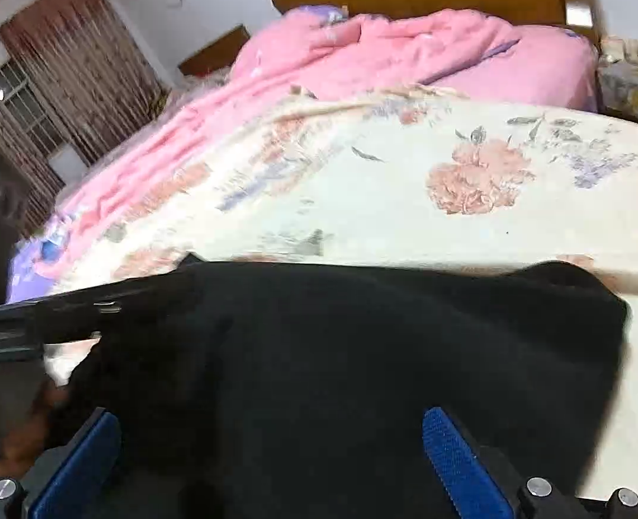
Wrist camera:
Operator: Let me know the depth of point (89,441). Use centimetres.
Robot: 7.4 cm
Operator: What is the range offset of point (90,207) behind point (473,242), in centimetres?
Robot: 62.5 cm
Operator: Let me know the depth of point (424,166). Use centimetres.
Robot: 28.0 cm
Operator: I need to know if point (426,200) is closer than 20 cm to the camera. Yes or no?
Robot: No
